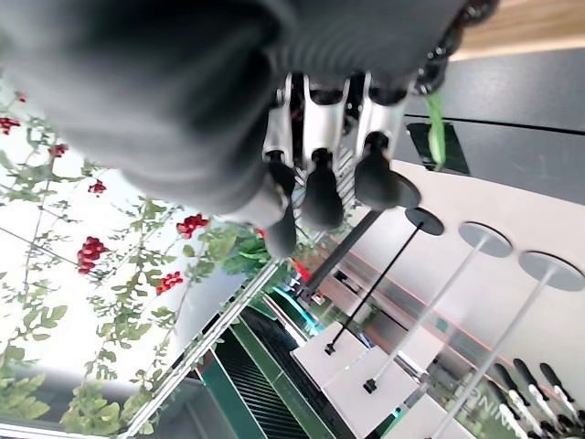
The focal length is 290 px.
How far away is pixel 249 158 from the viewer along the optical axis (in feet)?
0.243

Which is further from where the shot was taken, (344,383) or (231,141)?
(344,383)

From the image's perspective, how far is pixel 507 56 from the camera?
1.136 ft

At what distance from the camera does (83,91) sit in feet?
0.160

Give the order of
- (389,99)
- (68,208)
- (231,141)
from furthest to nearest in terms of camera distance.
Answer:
(68,208)
(389,99)
(231,141)

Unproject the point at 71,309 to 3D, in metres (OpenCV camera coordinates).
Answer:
(-0.664, 0.237, 0.929)

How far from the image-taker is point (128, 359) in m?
1.056

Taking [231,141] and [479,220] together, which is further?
[479,220]

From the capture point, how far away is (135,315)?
3.443 feet

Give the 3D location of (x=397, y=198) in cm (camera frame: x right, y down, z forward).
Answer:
(4.6, -1.5, 11.6)

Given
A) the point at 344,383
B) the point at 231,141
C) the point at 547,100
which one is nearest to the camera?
the point at 231,141

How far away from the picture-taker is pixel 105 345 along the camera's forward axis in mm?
1005

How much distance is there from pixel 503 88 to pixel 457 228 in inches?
66.71

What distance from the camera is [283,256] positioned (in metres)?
0.133

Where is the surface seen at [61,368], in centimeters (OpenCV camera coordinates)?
(-70.0, 42.6, 93.4)

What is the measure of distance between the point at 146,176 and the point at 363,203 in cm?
8.3

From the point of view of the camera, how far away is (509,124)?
418mm

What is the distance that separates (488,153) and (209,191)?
0.561 m

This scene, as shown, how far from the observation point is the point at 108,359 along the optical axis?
1.019 m

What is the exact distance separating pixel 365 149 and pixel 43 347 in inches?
45.33

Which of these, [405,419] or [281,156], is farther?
[405,419]

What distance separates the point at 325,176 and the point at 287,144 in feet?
0.066

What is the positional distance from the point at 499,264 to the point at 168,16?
7.365ft
